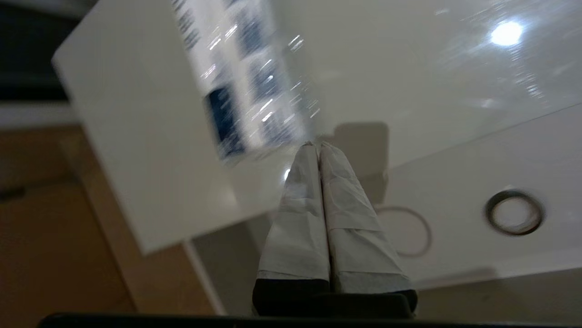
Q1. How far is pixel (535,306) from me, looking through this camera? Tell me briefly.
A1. In this image, the depth of pixel (535,306) is roughly 413 mm.

